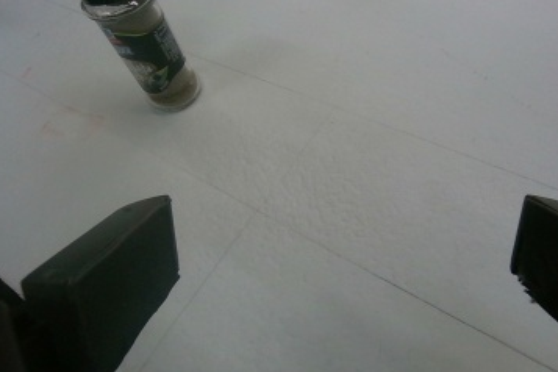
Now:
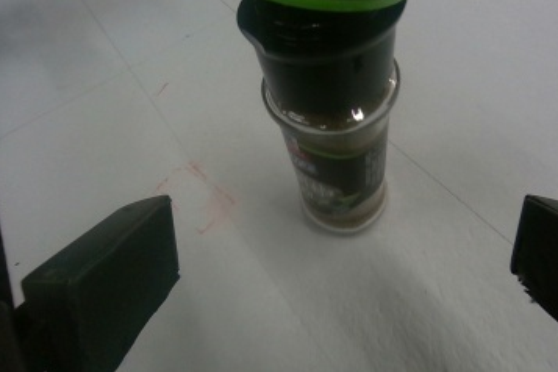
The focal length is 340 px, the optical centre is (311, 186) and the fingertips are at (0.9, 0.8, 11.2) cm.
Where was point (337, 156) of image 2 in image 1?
[138, 34]
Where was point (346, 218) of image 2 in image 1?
[171, 92]
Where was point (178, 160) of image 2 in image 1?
[55, 108]
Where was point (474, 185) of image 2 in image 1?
[251, 63]
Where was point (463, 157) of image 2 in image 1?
[244, 52]
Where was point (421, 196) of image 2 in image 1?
[222, 77]
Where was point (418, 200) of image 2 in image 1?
[221, 80]
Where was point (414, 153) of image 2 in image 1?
[216, 57]
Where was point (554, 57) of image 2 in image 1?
out of view
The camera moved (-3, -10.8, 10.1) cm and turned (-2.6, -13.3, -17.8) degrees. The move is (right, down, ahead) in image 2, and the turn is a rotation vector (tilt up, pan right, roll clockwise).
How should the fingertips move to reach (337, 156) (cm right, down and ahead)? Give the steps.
In image 1: (138, 34)
Lens distortion: small
Corrected for the turn = (138, 34) rotated by (2.6, 13.3, 17.8) degrees = (277, -6)
Parallax in y = -6 − 156 = -162 px
Pixels from centre = -6 − 186 = -192 px
Depth = (focal length × move down − pixels from centre × move ahead) / parallax = (340 × (-10.8) − (-192) × 10.1) / (-162) = (-3672 − (-1939.2)) / (-162) = -1732.8 / (-162) = 10.7 cm
Right of the camera = (x − centre x) × depth / focal length = (337 − 311) × 10.7 / 340 = 0.8 cm
Down from the camera = (y − centre y) × depth / focal length = (156 − 186) × 10.7 / 340 = -0.9 cm
Offset = (right, down, depth) − fingertips = (0.8, -0.9, 10.7) − (0.9, 0.8, 11.2) = (-0.1, -1.7, -0.5) cm
Between the fingers? no
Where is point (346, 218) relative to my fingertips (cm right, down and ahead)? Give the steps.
In image 1: (171, 92)
Lens distortion: small
Corrected for the turn = (171, 92) rotated by (2.6, 13.3, 17.8) degrees = (290, 56)
Parallax in y = 56 − 218 = -162 px
Pixels from centre = 56 − 186 = -130 px
Depth = (focal length × move down − pixels from centre × move ahead) / parallax = (340 × (-10.8) − (-130) × 10.1) / (-162) = (-3672 − (-1313)) / (-162) = -2359 / (-162) = 14.6 cm
Right of the camera = (x − centre x) × depth / focal length = (346 − 311) × 14.6 / 340 = 1.5 cm
Down from the camera = (y − centre y) × depth / focal length = (218 − 186) × 14.6 / 340 = 1.4 cm
Offset = (right, down, depth) − fingertips = (1.5, 1.4, 14.6) − (0.9, 0.8, 11.2) = (0.6, 0.6, 3.4) cm
Between the fingers? no
